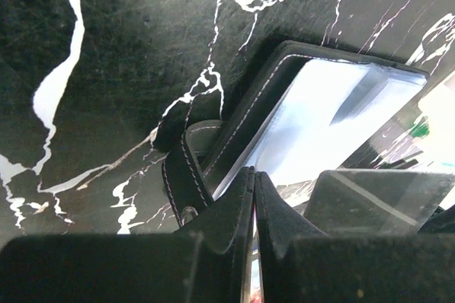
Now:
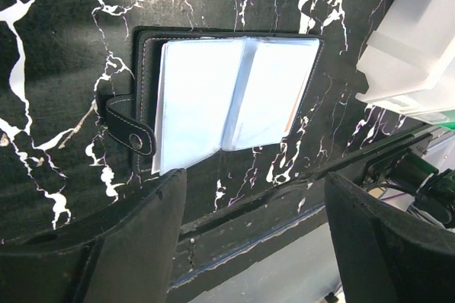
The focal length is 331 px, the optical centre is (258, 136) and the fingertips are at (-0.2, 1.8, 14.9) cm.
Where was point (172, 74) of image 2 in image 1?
[290, 100]
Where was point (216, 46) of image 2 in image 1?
[345, 71]
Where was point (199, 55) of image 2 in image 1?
[324, 80]
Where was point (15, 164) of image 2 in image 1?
[0, 214]
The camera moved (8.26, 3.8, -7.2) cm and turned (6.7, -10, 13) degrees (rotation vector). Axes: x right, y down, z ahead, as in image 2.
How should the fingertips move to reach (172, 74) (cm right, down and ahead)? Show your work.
Same point in image 1: (290, 100)
Lens distortion: small
Without the rotation = (290, 100) rotated by (-6.7, 10, -13) degrees = (344, 125)
Disparity in x = 344 - 172 = 172 px
Pixels from centre = 344 - 258 = 86 px
Depth = (focal length · move right - pixels from centre · move ahead) / disparity = (331 · 8.26 - 86 · (-7.2)) / 172 = (2734.06 - (-619.2)) / 172 = 3353.26 / 172 = 19.5 cm
Right of the camera = (x - centre x) · depth / focal length = (172 - 258) · 19.5 / 331 = -5.1 cm
Down from the camera = (y - centre y) · depth / focal length = (74 - 136) · 19.5 / 331 = -3.7 cm
From the fingertips = (right, down, depth) - fingertips = (-5.1, -3.7, 19.5) - (-0.2, 1.8, 14.9) = (-4.9, -5.5, 4.6) cm
Would the fingertips close on that exact spot? no
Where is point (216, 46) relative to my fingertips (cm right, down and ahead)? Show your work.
Same point in image 1: (345, 71)
Lens distortion: small
Without the rotation = (345, 71) rotated by (-6.7, 10, -13) degrees = (394, 82)
Disparity in x = 394 - 216 = 178 px
Pixels from centre = 394 - 258 = 136 px
Depth = (focal length · move right - pixels from centre · move ahead) / disparity = (331 · 8.26 - 136 · (-7.2)) / 178 = (2734.06 - (-979.2)) / 178 = 3713.26 / 178 = 20.9 cm
Right of the camera = (x - centre x) · depth / focal length = (216 - 258) · 20.9 / 331 = -2.7 cm
Down from the camera = (y - centre y) · depth / focal length = (46 - 136) · 20.9 / 331 = -5.7 cm
From the fingertips = (right, down, depth) - fingertips = (-2.7, -5.7, 20.9) - (-0.2, 1.8, 14.9) = (-2.5, -7.5, 6.0) cm
Would the fingertips close on that exact spot? no
